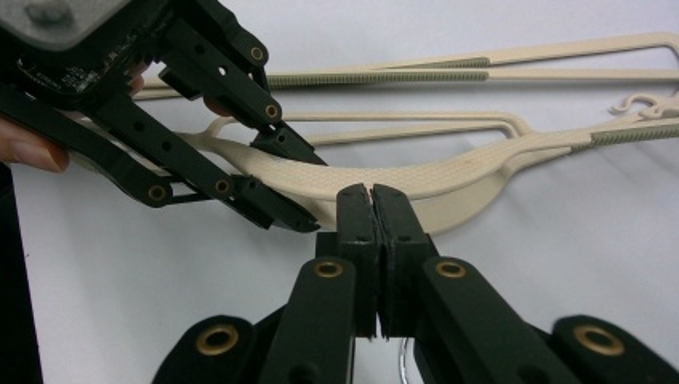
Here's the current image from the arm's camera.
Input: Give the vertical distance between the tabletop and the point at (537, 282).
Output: Its height is 0.0 centimetres.
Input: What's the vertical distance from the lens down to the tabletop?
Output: It's 16.8 centimetres up.
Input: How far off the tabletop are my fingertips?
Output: The tips are 6.6 centimetres up.
